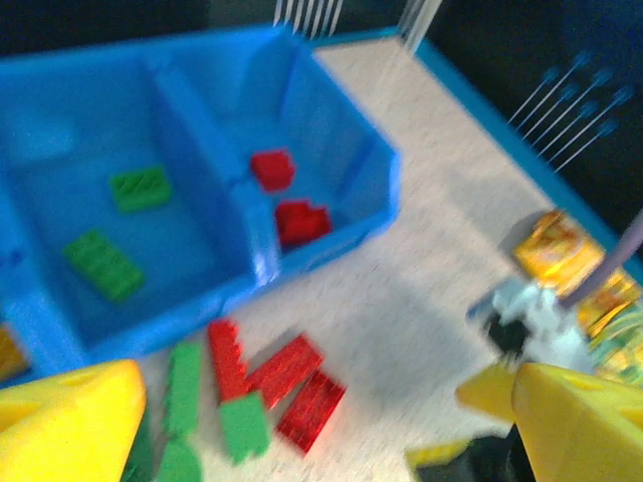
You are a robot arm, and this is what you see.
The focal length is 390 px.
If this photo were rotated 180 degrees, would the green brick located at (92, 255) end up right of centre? yes
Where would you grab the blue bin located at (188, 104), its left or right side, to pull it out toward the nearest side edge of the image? left
